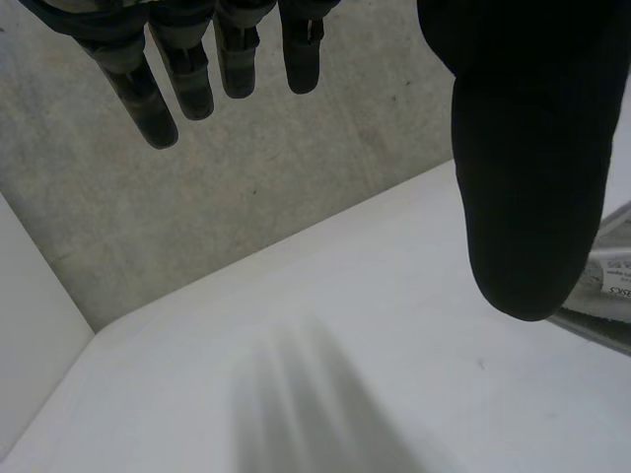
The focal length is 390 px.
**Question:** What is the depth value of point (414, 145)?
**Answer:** 0.746 m

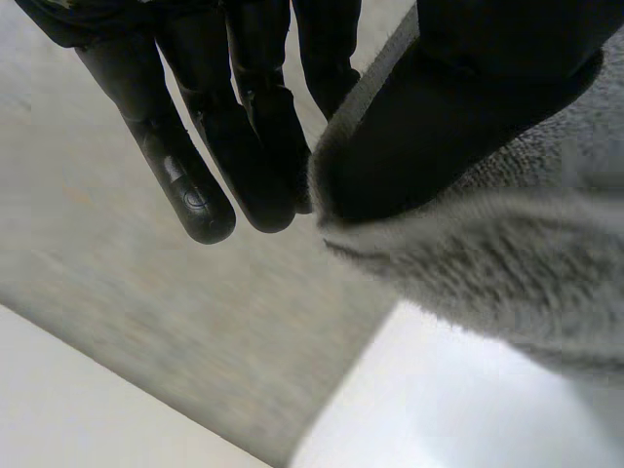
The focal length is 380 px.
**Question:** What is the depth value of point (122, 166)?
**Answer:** 0.655 m

